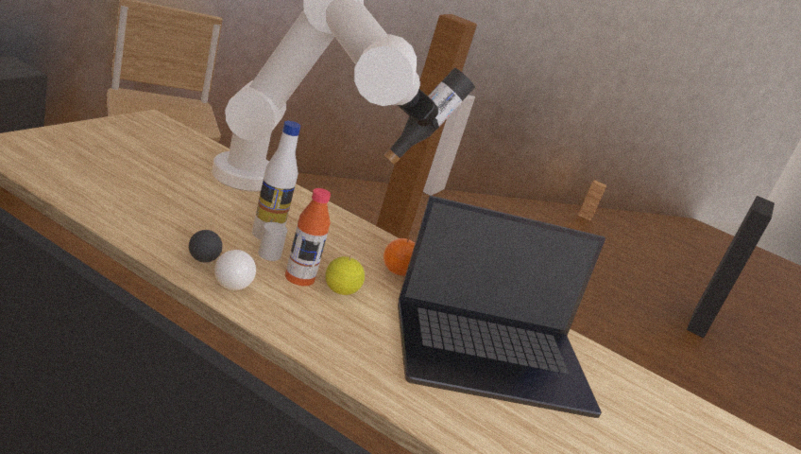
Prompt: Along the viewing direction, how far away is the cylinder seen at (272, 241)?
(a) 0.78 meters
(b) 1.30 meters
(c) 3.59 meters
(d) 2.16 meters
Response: b

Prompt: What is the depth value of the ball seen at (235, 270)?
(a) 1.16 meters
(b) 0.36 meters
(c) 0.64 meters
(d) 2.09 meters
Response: a

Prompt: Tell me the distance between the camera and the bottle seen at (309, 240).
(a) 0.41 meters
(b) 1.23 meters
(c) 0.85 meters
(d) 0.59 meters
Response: b

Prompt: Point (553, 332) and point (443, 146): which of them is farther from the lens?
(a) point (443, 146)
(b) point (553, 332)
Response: a

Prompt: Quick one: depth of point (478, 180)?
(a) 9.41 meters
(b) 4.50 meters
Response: b

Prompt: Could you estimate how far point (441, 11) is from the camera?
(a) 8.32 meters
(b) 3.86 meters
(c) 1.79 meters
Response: b

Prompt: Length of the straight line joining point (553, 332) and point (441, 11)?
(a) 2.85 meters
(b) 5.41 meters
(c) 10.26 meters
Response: a

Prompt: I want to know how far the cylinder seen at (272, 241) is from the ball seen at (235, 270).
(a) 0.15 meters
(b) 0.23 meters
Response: a

